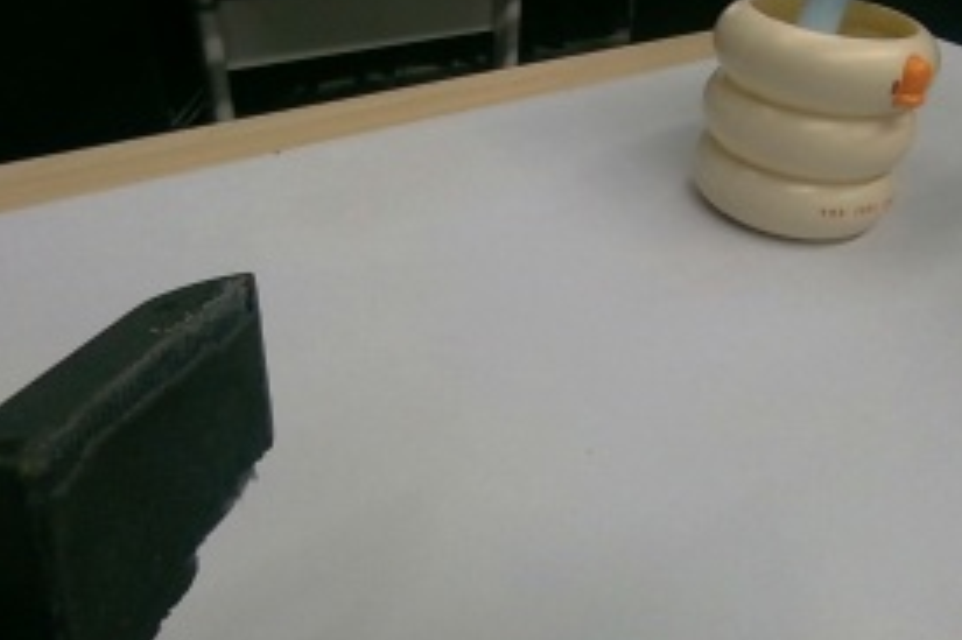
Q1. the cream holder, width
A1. 97mm.

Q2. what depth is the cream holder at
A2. 324mm.

